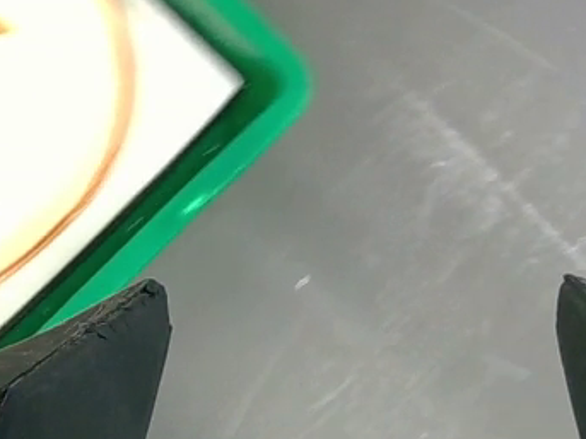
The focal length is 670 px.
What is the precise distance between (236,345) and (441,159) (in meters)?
0.139

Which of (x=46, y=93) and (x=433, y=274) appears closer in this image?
(x=46, y=93)

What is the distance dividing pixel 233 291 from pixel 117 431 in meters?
0.204

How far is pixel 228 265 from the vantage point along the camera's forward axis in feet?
1.077

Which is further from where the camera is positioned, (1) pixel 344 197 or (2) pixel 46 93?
(1) pixel 344 197

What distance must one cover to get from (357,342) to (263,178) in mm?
94

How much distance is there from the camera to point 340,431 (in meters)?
0.329

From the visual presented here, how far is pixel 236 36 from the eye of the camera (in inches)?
10.93

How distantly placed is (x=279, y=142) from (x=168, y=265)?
8.0cm

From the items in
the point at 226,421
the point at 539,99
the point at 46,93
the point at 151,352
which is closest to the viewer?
the point at 151,352

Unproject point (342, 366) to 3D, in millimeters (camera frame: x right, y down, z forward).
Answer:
(25, 73, 330)

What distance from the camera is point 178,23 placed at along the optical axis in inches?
12.16

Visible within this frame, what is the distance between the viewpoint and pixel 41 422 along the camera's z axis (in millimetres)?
97

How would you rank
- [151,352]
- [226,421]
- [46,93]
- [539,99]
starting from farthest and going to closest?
[539,99] → [226,421] → [46,93] → [151,352]

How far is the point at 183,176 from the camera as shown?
0.975ft

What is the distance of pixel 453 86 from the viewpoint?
34.3 centimetres

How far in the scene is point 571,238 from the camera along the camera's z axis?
34.4 centimetres

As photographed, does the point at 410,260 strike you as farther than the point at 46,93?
Yes

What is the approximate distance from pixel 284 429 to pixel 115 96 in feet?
0.570

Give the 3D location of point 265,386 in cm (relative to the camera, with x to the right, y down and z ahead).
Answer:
(-1.3, 8.1, 32.7)

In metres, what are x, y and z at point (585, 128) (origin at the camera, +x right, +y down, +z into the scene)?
(0.159, -0.049, 0.348)

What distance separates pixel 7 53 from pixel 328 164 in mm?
153

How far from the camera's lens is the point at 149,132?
0.305 meters
